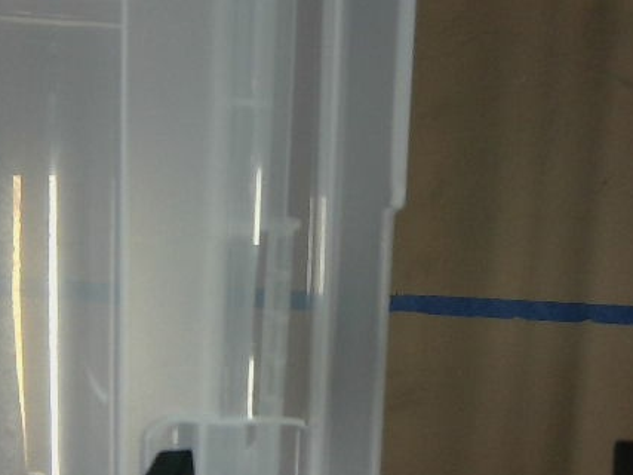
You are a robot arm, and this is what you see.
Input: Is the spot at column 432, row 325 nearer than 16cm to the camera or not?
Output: no
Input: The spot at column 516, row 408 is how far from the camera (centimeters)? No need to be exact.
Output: 35cm
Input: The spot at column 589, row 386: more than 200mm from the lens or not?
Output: yes
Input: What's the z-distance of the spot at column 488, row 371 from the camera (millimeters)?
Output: 345mm
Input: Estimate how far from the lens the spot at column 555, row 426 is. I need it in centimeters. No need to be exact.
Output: 35cm
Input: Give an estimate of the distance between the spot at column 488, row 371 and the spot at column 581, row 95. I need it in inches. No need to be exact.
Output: 6in
